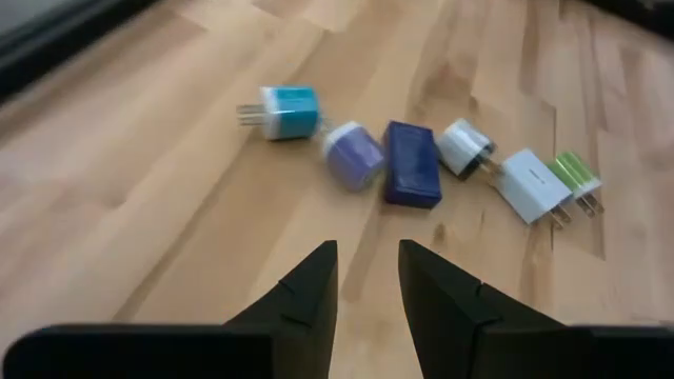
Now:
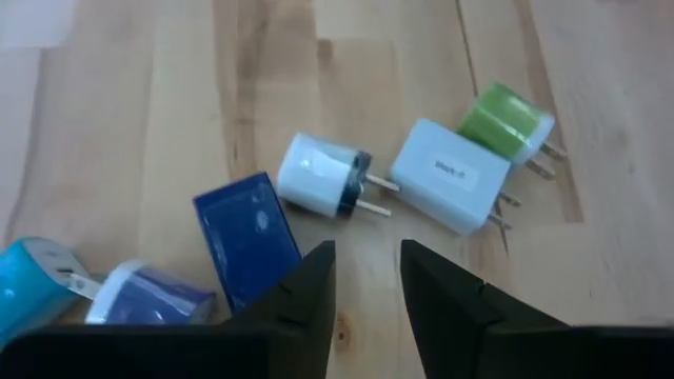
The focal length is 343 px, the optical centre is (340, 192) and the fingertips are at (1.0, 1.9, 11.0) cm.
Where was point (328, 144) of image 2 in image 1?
[474, 131]
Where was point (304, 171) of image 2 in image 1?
[457, 137]
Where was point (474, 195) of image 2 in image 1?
[547, 194]
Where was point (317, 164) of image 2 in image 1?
[462, 139]
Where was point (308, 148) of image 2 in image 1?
[463, 128]
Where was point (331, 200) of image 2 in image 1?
[461, 163]
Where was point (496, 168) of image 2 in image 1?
[562, 189]
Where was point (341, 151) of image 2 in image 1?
[480, 138]
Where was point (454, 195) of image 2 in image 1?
[536, 188]
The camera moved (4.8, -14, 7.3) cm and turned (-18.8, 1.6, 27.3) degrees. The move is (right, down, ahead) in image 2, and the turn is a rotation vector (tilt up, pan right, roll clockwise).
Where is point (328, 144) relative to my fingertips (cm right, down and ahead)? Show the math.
Same point in image 1: (474, 131)
Lens distortion: small
With the camera's turn undone = (474, 131) rotated by (18.8, -1.6, -27.3) degrees = (405, -56)
Disparity in y = -56 - 144 = -200 px
Pixels from centre = -56 - 192 = -248 px
Depth = (focal length × move down - pixels from centre × move ahead) / disparity = (343 × (-14) - (-248) × 7.3) / (-200) = (-4802 - (-1810.4)) / (-200) = -2991.6 / (-200) = 15.0 cm
Right of the camera = (x - centre x) × depth / focal length = (328 - 340) × 15.0 / 343 = -0.5 cm
Down from the camera = (y - centre y) × depth / focal length = (144 - 192) × 15.0 / 343 = -2.1 cm
Offset = (right, down, depth) - fingertips = (-0.5, -2.1, 15.0) - (1.0, 1.9, 11.0) = (-1.5, -4.0, 4.0) cm
Between the fingers? no
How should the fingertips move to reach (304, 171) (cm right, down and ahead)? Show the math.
Same point in image 1: (457, 137)
Lens distortion: small
With the camera's turn undone = (457, 137) rotated by (18.8, -1.6, -27.3) degrees = (390, -39)
Disparity in y = -39 - 171 = -210 px
Pixels from centre = -39 - 192 = -231 px
Depth = (focal length × move down - pixels from centre × move ahead) / disparity = (343 × (-14) - (-231) × 7.3) / (-210) = (-4802 - (-1686.3)) / (-210) = -3115.7 / (-210) = 14.8 cm
Right of the camera = (x - centre x) × depth / focal length = (304 - 340) × 14.8 / 343 = -1.6 cm
Down from the camera = (y - centre y) × depth / focal length = (171 - 192) × 14.8 / 343 = -0.9 cm
Offset = (right, down, depth) - fingertips = (-1.6, -0.9, 14.8) - (1.0, 1.9, 11.0) = (-2.6, -2.8, 3.8) cm
Between the fingers? no
